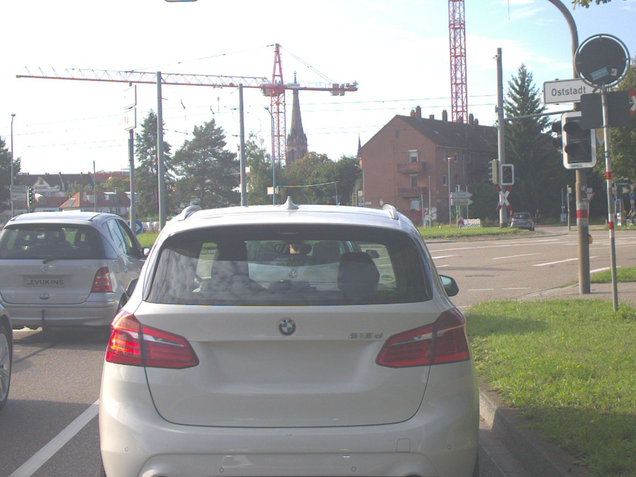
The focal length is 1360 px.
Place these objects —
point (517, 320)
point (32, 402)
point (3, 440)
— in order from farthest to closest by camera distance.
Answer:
point (517, 320) > point (32, 402) > point (3, 440)

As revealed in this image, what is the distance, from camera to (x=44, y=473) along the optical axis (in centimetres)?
814

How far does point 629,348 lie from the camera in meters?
13.1

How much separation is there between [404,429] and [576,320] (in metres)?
10.6

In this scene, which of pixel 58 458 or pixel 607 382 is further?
pixel 607 382

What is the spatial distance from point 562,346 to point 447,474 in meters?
7.60

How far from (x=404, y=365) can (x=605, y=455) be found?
2.16m

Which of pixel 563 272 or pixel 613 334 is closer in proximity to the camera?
pixel 613 334

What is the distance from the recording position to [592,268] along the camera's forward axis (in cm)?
3275

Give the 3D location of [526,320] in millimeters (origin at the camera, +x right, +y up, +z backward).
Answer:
(2524, -996, -16538)

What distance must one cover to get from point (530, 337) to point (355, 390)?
8780 mm

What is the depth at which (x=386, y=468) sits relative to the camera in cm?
577

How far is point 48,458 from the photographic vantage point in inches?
336

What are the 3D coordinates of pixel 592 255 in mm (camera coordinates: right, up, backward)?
(7802, -486, -38677)

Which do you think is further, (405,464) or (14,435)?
(14,435)

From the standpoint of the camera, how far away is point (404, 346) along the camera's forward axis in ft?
19.3

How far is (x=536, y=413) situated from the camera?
9.19m

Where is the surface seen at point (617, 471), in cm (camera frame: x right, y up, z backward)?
(154, -119, -703)

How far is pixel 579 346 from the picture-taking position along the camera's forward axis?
43.2 feet

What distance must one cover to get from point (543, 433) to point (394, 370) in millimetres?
3013

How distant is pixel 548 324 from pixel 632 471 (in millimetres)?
8844

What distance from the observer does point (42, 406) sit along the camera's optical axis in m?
10.9

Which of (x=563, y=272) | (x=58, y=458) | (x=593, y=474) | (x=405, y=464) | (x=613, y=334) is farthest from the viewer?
(x=563, y=272)
